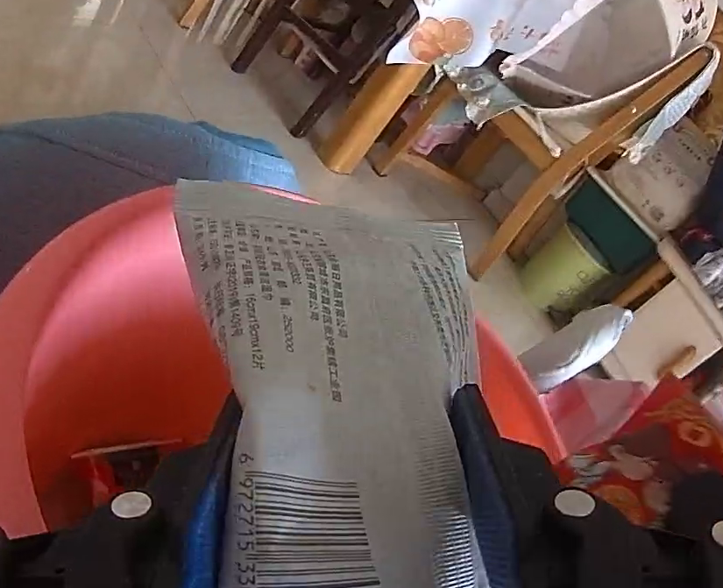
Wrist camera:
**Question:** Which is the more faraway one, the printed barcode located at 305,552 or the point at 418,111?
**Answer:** The point at 418,111

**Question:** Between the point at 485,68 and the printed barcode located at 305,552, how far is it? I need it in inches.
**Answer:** Approximately 54.1 in

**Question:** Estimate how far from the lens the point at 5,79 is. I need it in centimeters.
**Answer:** Approximately 89.3 cm

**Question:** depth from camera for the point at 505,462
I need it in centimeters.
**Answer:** Approximately 9.5 cm

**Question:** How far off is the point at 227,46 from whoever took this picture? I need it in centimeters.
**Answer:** Approximately 155.7 cm

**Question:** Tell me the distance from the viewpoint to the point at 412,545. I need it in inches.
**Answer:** Approximately 3.9 in

